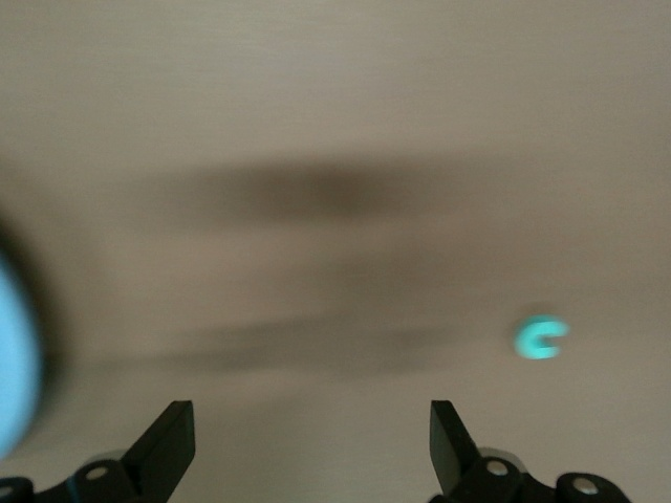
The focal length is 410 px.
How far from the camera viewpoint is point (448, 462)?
12.3 cm

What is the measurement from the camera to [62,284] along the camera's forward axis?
0.669 ft

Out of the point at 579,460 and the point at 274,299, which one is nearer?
the point at 274,299

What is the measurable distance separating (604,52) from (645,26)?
0.063 ft

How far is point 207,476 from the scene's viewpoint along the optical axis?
25.4 cm

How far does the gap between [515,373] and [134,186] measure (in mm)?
233

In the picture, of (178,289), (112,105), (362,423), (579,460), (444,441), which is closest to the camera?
(444,441)

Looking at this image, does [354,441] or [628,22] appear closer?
[628,22]

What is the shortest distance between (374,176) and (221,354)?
12.8 centimetres

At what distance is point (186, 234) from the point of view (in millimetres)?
201

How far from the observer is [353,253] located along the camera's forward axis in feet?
0.69

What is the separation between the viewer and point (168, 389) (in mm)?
230

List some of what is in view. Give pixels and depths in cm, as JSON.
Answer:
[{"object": "blue plate", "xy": [13, 357], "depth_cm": 19.5}]

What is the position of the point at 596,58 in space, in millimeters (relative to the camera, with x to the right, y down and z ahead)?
(118, -91, 185)

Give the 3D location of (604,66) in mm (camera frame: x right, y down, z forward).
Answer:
(123, -88, 186)

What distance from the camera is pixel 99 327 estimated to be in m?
0.21

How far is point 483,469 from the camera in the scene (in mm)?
104

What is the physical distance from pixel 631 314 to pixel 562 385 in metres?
0.06
